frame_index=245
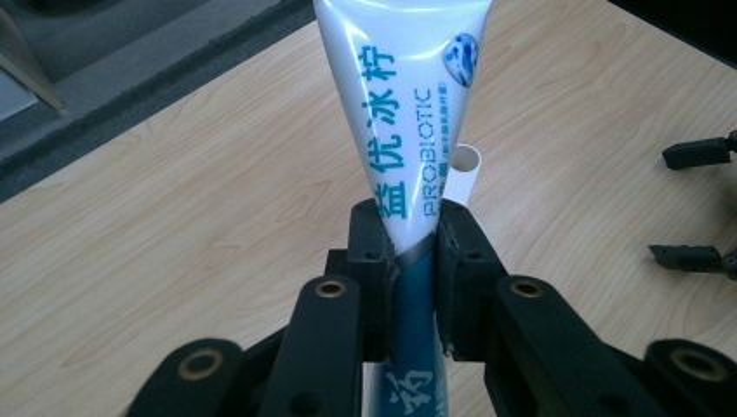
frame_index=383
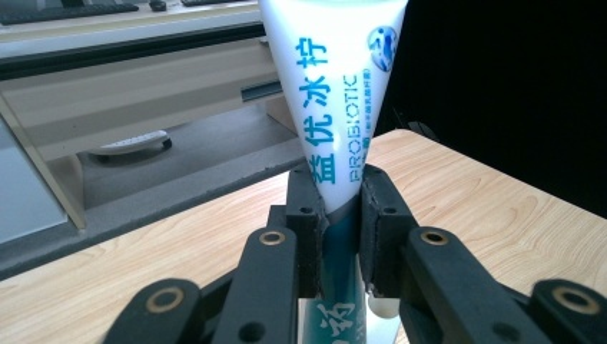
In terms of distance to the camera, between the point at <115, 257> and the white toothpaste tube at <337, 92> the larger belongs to the point at <115, 257>.
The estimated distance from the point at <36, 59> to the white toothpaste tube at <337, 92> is 98.5 centimeters.
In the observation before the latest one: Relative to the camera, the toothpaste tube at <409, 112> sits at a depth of 7.9 centimeters.
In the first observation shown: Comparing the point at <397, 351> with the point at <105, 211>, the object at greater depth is the point at <105, 211>.
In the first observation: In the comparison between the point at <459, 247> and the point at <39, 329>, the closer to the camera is the point at <459, 247>.
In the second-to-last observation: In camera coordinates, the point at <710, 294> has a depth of 28.2 centimeters.
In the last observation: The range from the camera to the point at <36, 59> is 75.8 centimeters.
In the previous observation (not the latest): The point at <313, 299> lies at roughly 6.9 centimeters from the camera.
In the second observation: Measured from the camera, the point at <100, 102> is 114.1 centimeters away.
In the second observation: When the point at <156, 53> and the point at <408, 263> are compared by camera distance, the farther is the point at <156, 53>.
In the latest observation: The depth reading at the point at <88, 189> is 153.3 centimeters.
